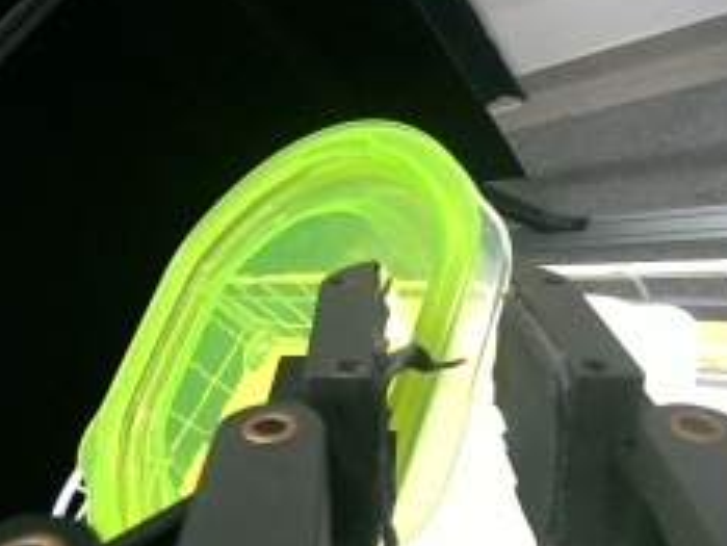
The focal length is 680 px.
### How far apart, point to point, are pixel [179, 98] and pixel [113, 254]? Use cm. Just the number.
30.1

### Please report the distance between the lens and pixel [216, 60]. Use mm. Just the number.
1261

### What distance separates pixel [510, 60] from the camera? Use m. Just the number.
1.883

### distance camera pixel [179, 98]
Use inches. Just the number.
48.0

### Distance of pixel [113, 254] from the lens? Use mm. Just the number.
1158

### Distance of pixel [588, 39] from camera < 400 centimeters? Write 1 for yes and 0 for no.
1

